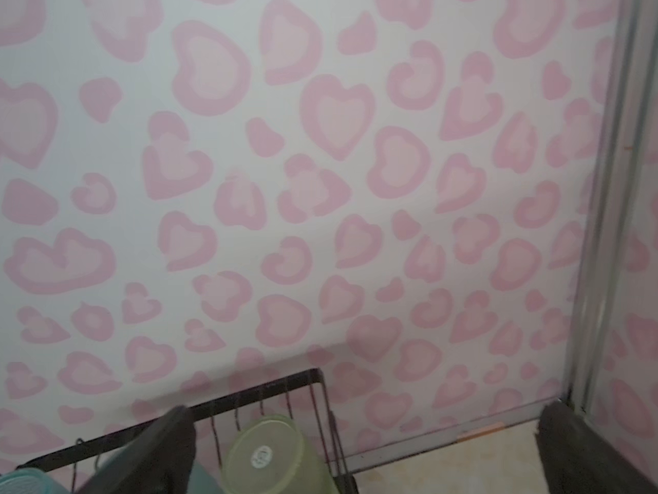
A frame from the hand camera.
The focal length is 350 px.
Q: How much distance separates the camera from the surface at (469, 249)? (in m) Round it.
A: 0.41 meters
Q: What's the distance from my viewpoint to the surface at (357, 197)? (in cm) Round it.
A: 37 centimeters
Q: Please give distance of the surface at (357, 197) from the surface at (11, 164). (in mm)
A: 320 millimeters
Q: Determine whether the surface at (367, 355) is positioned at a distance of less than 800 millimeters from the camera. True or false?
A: true
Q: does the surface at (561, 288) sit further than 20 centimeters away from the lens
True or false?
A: true
